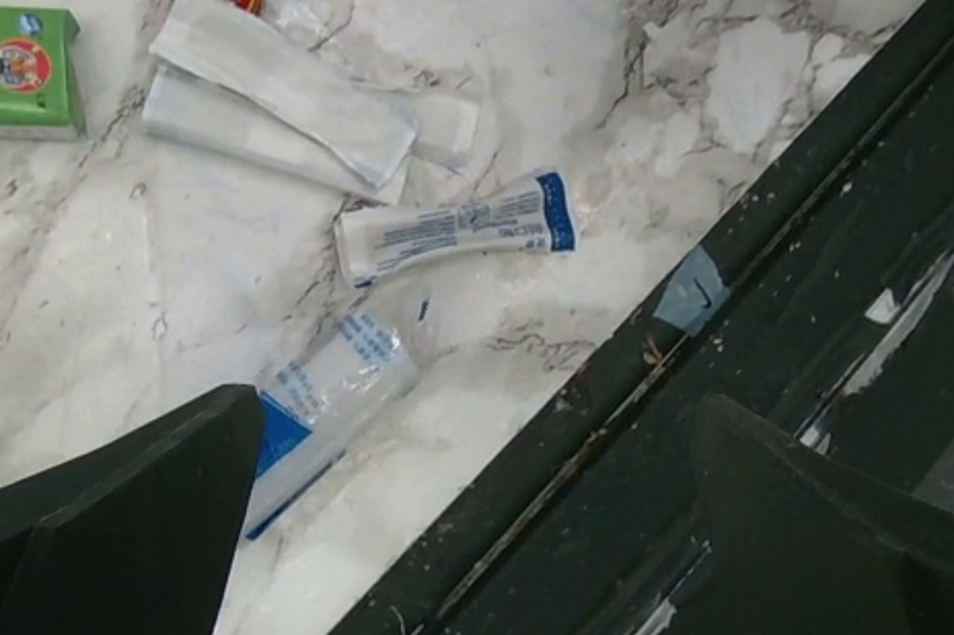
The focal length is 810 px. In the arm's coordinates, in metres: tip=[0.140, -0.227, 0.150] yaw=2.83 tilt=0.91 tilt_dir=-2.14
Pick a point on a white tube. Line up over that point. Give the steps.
White tube: at (527, 216)
Spot straight below the gripper: (376, 371)
Offset right in the picture: about 0.057 m
Offset up in the picture: about 0.051 m
Picture right, in the arm's axes = (cos(yaw), sin(yaw)) = (cos(2.83), sin(2.83)) = (-0.952, 0.307)
Picture up, in the arm's axes = (-sin(yaw), cos(yaw)) = (-0.307, -0.952)
Move = offset right * picture right + offset up * picture up = 0.057 * (-0.952, 0.307) + 0.051 * (-0.307, -0.952) = (-0.070, -0.031) m
Target = tip + move = (0.140, -0.227) + (-0.070, -0.031) = (0.070, -0.258) m
Length of the move = sqrt((-0.070)^2 + (-0.031)^2) = 0.077 m
Lined up before moving (within 0.02 m)? 0.077 >= 0.02, so no
